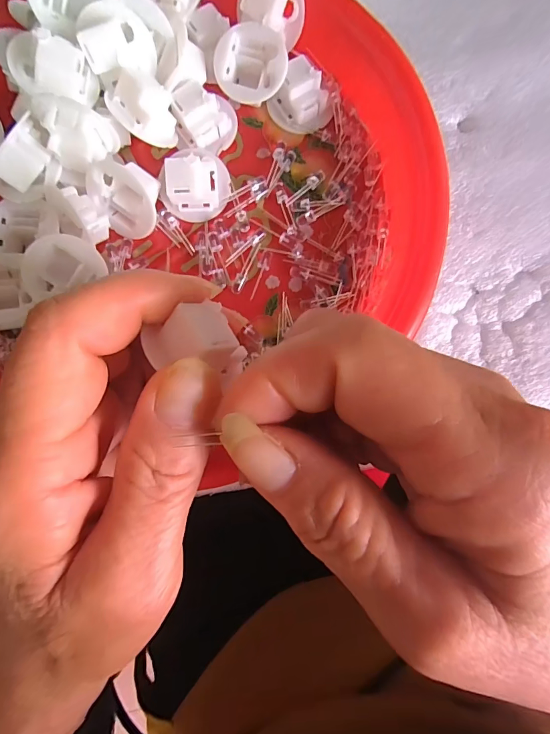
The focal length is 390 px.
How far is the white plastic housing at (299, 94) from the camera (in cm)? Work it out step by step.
Edge pixels: (301, 55), (301, 135)
Physical span ≈ 3.8 cm
Span in pixels = 135 - 55 = 80 px
Distance from the camera = focal length · physical span / span in pixels = 390 · 3.8 / 80 = 18.5 cm
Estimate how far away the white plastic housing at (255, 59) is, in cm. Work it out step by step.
Edge pixels: (250, 21), (250, 106)
Physical span ≈ 4.0 cm
Span in pixels = 106 - 21 = 85 px
Distance from the camera = focal length · physical span / span in pixels = 390 · 4.0 / 85 = 18.4 cm
